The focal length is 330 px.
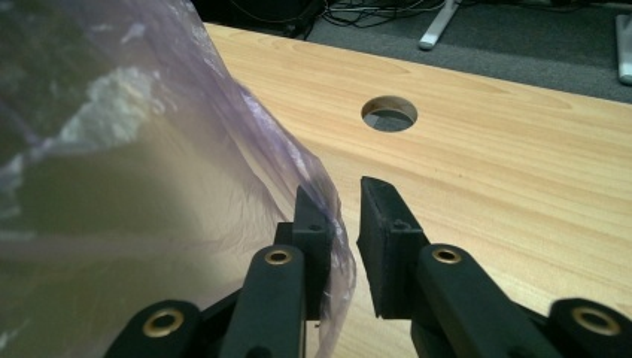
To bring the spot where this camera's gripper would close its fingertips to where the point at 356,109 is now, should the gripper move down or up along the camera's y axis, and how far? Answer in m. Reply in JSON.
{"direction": "up", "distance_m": 0.071}

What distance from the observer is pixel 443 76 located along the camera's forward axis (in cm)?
31.9

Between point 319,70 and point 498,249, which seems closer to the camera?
point 498,249

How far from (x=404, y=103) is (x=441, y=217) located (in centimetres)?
12.6

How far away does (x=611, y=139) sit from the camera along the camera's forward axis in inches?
9.93

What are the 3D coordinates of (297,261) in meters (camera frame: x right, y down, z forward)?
(-0.004, 0.018, 0.069)

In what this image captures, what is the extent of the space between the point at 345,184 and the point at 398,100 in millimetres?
113

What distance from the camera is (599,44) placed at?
137.8 cm

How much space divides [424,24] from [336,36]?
17.42 inches

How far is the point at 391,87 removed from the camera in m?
0.316

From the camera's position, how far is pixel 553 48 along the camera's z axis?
1396 mm

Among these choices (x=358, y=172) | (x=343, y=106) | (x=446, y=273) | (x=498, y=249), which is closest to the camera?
(x=446, y=273)

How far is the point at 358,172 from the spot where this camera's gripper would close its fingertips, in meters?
0.143

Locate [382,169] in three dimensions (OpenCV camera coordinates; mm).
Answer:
(52, -8, 253)

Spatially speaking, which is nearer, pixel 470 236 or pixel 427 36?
pixel 470 236

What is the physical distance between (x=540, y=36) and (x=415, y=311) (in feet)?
6.009

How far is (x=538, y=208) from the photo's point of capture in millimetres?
221

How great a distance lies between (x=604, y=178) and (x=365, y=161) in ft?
0.557

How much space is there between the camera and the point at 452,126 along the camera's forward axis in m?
0.275

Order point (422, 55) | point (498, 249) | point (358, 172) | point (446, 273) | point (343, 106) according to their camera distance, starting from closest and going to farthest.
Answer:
point (446, 273) → point (498, 249) → point (358, 172) → point (343, 106) → point (422, 55)

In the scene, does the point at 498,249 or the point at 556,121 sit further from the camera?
the point at 556,121

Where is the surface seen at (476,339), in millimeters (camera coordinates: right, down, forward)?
(24, 24, 48)

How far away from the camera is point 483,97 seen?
0.295 metres

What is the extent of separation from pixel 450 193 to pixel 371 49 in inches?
56.58

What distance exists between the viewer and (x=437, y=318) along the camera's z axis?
0.060 m

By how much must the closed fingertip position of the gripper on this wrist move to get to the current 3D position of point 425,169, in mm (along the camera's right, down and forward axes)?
(76, -14, 137)

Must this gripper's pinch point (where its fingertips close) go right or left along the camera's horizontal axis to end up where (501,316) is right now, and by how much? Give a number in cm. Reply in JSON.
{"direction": "right", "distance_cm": 2.1}
